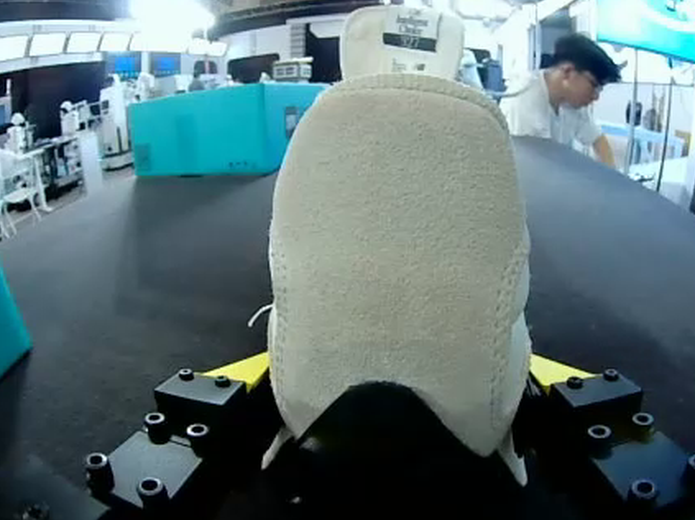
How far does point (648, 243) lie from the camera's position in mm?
248

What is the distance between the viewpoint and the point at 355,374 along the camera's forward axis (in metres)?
0.072

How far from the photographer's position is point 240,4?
18.402ft

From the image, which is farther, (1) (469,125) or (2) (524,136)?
(2) (524,136)

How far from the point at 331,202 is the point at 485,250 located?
0.034m

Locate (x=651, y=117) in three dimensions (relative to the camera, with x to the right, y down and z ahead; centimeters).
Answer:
(297.6, -136.4, 223.4)

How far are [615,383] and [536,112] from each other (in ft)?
3.911

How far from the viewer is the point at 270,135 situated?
0.503m

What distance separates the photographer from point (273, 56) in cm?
604.1

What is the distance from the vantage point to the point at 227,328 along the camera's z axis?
188 millimetres

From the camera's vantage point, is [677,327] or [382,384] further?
[677,327]

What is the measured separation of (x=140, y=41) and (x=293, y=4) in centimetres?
318.3

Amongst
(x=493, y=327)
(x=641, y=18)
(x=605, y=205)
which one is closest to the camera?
(x=493, y=327)

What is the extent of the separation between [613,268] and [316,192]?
0.259m

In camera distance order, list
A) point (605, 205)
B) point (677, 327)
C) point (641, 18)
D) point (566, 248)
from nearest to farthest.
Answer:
point (677, 327) < point (566, 248) < point (605, 205) < point (641, 18)

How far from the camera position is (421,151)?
0.068 m

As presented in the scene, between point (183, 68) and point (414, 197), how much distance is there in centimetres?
739.1

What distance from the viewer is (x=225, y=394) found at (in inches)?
3.03

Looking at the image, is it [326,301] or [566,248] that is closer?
[326,301]

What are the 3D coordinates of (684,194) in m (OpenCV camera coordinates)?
(1.820, -0.307, 1.203)

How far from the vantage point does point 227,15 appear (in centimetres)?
580.3

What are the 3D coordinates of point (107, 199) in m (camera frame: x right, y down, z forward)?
(-0.378, -0.080, 0.441)

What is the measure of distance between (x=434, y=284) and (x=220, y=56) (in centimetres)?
791.1
